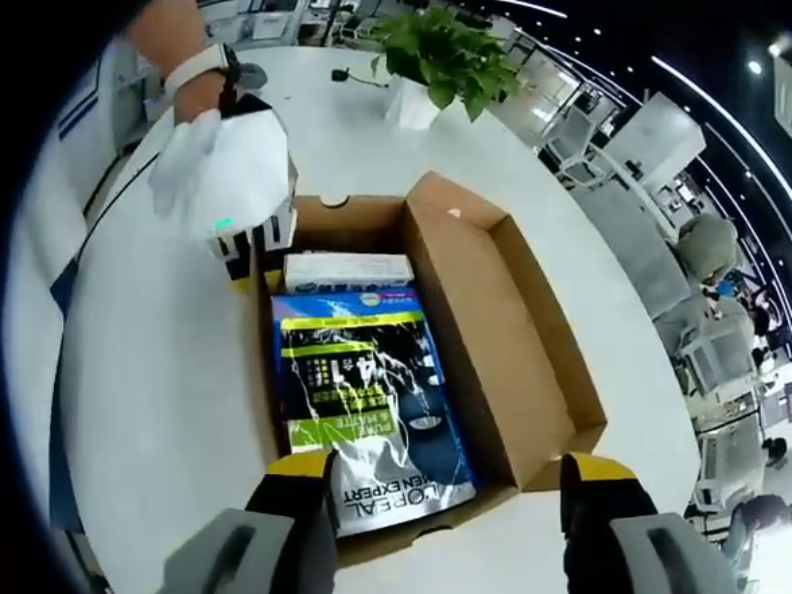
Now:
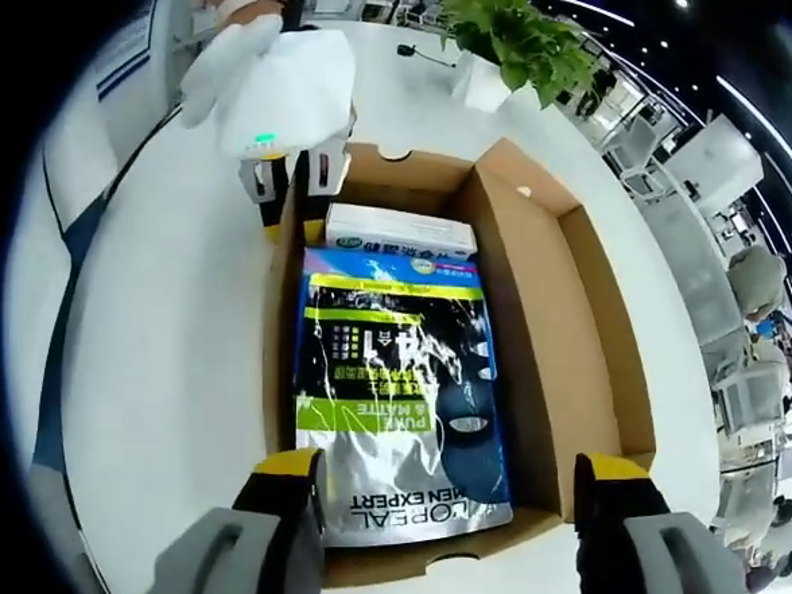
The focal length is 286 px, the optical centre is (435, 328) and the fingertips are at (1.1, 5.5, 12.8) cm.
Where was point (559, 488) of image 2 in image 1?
[511, 465]
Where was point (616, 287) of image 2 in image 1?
[548, 286]
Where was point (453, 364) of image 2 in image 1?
[406, 376]
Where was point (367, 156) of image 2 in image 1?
[311, 207]
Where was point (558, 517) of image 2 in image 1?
[514, 489]
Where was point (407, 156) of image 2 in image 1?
[345, 202]
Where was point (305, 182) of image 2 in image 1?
[261, 240]
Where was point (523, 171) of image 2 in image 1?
[450, 196]
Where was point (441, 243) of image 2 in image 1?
[382, 276]
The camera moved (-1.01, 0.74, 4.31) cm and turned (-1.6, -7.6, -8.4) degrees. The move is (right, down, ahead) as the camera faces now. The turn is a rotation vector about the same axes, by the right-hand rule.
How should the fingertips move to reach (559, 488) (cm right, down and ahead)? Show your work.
Same point in image 1: (511, 465)
Lens distortion: too large to triangulate
Depth by eye ≈ 14.7 cm
Right of the camera ≈ 7.8 cm
Down from the camera ≈ 10.1 cm
From the fingertips = (right, down, depth) - fingertips = (7.8, 10.1, 14.7) - (1.1, 5.5, 12.8) = (6.7, 4.6, 1.9) cm
Between the fingers? no
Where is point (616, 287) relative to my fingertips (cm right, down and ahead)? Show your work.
Same point in image 1: (548, 286)
Lens distortion: too large to triangulate
Depth by eye ≈ 26.7 cm
Right of the camera ≈ 19.9 cm
Down from the camera ≈ -4.5 cm
From the fingertips = (right, down, depth) - fingertips = (19.9, -4.5, 26.7) - (1.1, 5.5, 12.8) = (18.8, -10.0, 13.9) cm
Between the fingers? no
